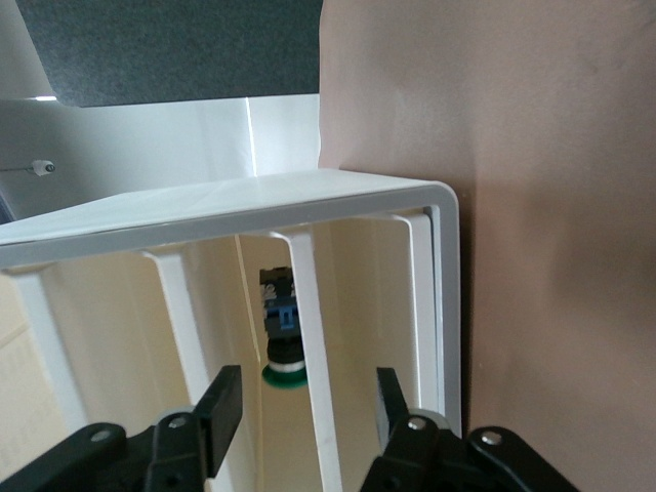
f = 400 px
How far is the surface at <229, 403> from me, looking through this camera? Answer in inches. 5.6
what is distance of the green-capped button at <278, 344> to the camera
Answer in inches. 10.5
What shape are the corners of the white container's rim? The visible corner of the rim is rounded.
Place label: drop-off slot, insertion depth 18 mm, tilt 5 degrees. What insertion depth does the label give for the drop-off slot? The label gives an insertion depth of 18 mm.
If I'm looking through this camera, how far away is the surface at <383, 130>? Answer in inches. 13.5
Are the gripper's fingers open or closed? The gripper's fingers are open, with a wide gap between them.
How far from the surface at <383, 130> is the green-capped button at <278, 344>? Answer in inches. 7.9
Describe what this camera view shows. Two black gripper fingers reach in from the bottom edge towards a white container split into compartments. A small black and blue part with a green end sits in one of the compartments. A plain brown surface fills the right side, and a dark grey panel is at the top.
